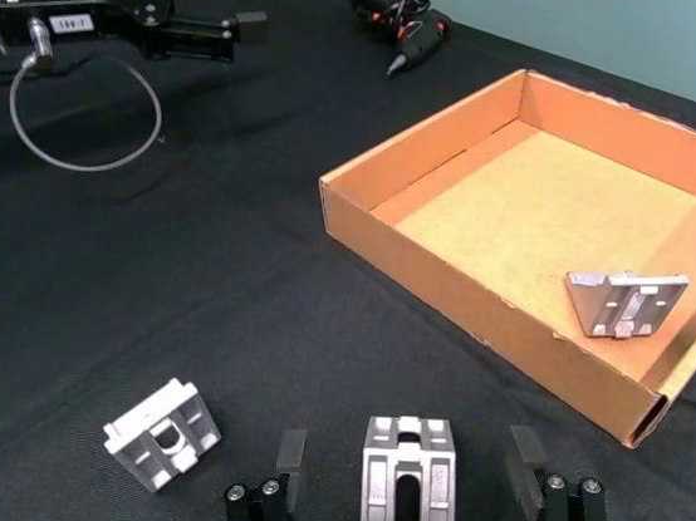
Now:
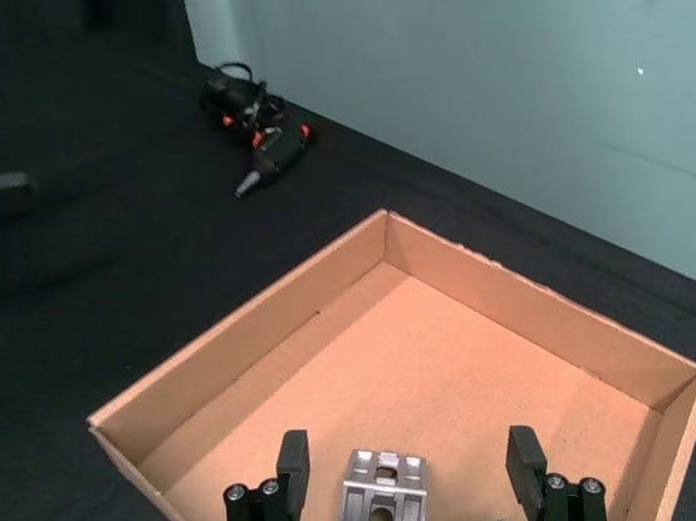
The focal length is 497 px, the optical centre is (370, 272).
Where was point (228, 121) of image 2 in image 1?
[376, 16]
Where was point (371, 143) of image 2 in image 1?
[498, 40]
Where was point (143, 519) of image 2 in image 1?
[349, 260]
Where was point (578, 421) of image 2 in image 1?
[692, 228]
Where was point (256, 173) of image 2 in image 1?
[403, 56]
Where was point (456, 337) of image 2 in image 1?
[583, 170]
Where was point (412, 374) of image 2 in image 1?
[547, 191]
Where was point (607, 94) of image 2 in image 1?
out of view
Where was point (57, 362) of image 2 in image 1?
[268, 173]
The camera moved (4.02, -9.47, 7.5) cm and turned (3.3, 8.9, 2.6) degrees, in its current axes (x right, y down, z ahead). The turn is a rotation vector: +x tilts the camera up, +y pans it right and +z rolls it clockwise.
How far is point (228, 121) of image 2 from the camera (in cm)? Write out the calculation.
Same point in image 1: (376, 16)
Lens distortion: small
Without the rotation = (376, 16) rotated by (-3.3, -8.9, -2.6) degrees = (288, 50)
Disparity in y = 50 - 121 = -71 px
Pixels from centre = 50 - 272 = -222 px
Depth = (focal length * move down - pixels from centre * move ahead) / disparity = (497 * (-9.47) - (-222) * 7.5) / (-71) = (-4706.59 - (-1665)) / (-71) = -3041.59 / (-71) = 42.8 cm
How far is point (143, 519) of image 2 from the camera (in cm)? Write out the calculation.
Same point in image 1: (349, 260)
Lens distortion: small
Without the rotation = (349, 260) rotated by (-3.3, -8.9, -2.6) degrees = (271, 291)
Disparity in y = 291 - 519 = -228 px
Pixels from centre = 291 - 272 = 19 px
Depth = (focal length * move down - pixels from centre * move ahead) / disparity = (497 * (-9.47) - 19 * 7.5) / (-228) = (-4706.59 - 142.5) / (-228) = -4849.09 / (-228) = 21.3 cm
